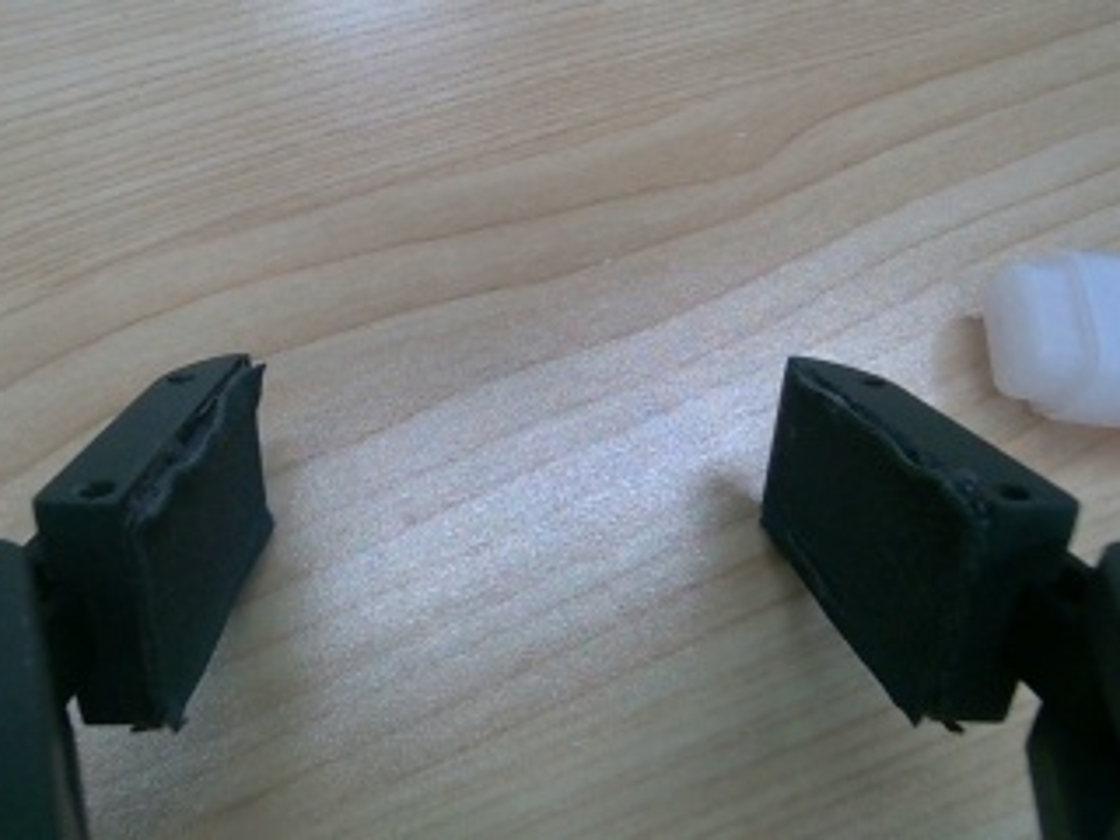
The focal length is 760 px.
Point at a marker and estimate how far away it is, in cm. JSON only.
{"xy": [1111, 344], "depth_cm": 10.3}
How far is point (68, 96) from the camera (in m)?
0.140
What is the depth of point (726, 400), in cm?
11.5
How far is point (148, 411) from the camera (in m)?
0.078
